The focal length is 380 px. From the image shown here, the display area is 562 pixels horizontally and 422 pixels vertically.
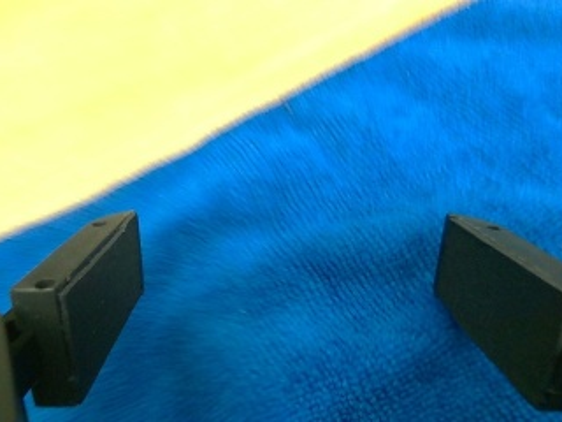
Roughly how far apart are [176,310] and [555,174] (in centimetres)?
12.7

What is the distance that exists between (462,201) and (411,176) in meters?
0.018

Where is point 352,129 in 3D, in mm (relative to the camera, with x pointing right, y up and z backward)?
(27, 31, -147)

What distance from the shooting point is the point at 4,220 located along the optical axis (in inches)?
6.13

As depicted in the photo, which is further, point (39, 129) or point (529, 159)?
point (39, 129)

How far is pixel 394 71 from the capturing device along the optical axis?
6.29 inches

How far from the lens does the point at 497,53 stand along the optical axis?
156 mm

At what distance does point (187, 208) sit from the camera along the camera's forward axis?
0.448ft

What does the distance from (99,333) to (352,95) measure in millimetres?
126

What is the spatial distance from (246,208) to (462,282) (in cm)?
7.3

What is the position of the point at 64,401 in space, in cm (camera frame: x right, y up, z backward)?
(-4.0, -3.5, -6.7)

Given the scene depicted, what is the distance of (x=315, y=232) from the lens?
0.411ft

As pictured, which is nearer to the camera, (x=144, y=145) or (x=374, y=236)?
(x=374, y=236)

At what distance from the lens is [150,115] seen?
0.571 ft

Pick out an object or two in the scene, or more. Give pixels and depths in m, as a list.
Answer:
- blue towel [373,231]: 0.122 m

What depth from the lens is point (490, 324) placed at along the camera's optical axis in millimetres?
81

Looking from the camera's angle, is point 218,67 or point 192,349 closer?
point 192,349

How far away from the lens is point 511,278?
0.247 feet
